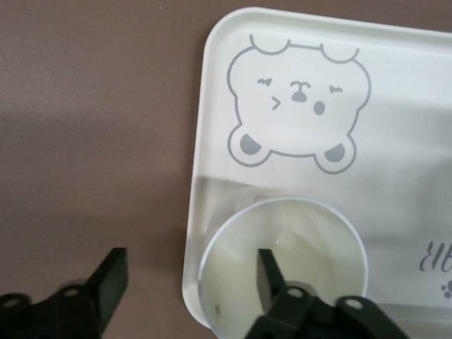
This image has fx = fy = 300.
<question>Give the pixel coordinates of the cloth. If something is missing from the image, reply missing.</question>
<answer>missing</answer>
